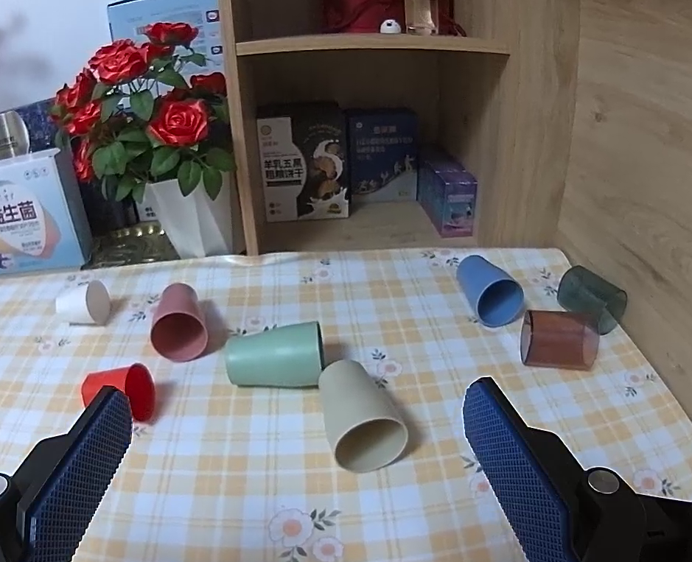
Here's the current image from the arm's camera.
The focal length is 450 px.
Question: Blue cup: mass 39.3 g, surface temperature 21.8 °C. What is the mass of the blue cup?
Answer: The blue cup has a mass of 39.3 g.

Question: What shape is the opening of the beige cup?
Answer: The opening of the beige cup is round.

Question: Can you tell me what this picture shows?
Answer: It shows a table with a checked, floral cloth and several colourful cups lying on their sides, seen from between two dark gripper fingers.

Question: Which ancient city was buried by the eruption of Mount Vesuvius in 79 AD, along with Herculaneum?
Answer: Pompeii was buried along with Herculaneum.

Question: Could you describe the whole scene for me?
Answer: Cups in various colours lie tipped over on a table covered with a checked, flower-patterned cloth. Behind them are a wooden shelf holding some boxes and a white vase of red roses with green leaves. Two black and blue gripper fingers reach in from the bottom corners.

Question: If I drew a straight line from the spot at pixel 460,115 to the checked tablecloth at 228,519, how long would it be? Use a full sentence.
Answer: The direct distance between the spot at pixel 460,115 and the checked tablecloth at 228,519 works out to 0.810 m.

